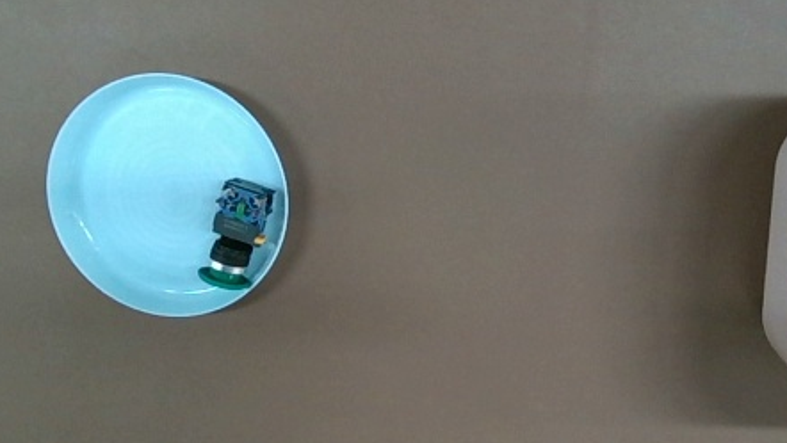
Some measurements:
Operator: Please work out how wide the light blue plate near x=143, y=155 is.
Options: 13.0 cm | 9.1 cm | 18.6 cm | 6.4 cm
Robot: 18.6 cm
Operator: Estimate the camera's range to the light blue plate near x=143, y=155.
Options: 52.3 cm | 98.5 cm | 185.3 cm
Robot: 52.3 cm
